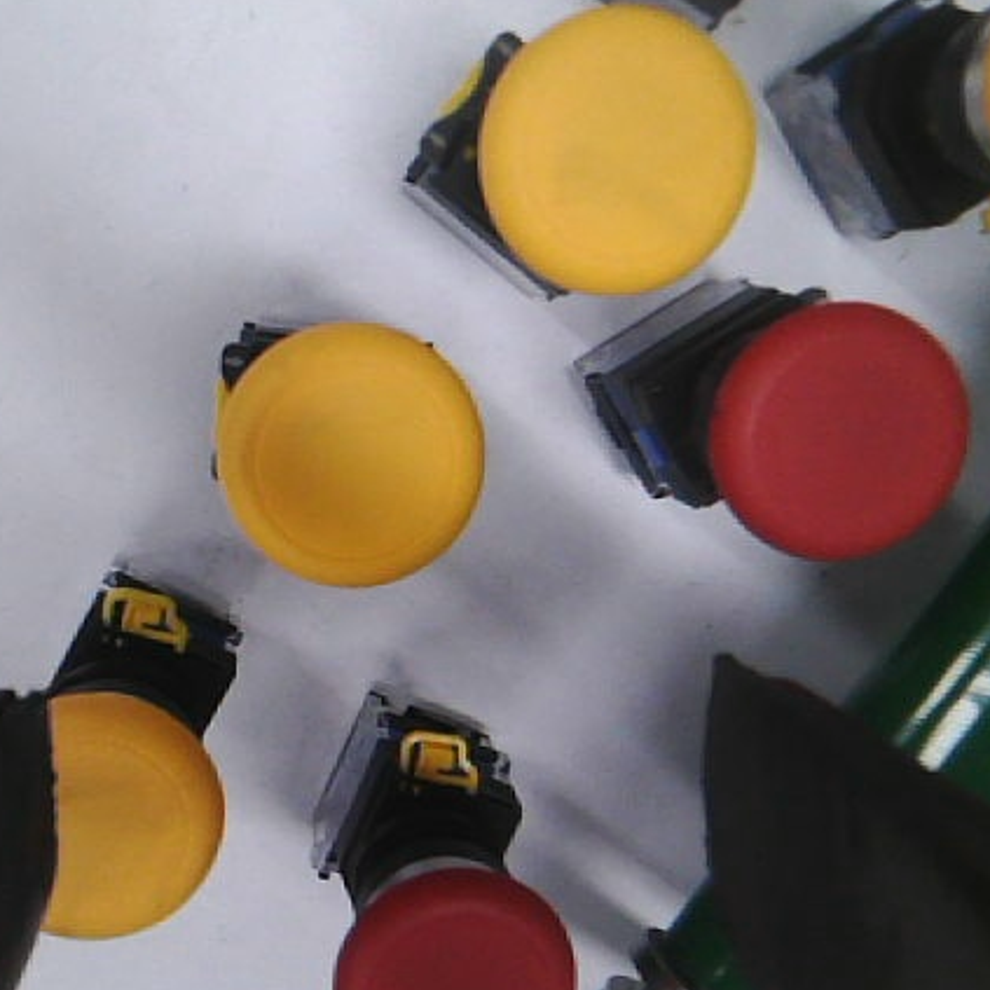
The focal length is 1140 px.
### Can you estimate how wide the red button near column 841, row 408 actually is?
38 millimetres.

